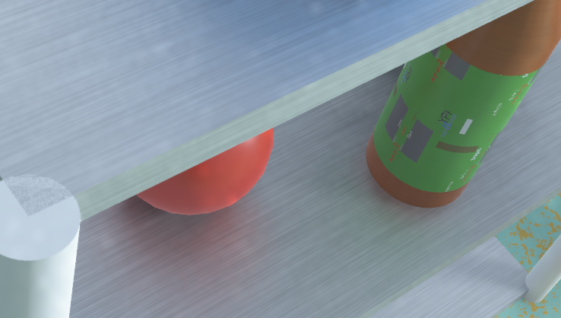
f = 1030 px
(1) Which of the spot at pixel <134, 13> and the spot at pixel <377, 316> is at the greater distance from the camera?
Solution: the spot at pixel <377, 316>
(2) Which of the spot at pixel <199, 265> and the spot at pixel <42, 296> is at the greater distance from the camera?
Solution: the spot at pixel <199, 265>
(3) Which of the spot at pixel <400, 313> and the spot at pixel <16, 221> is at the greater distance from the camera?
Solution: the spot at pixel <400, 313>
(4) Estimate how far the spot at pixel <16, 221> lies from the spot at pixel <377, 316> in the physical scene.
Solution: approximately 58.0 cm
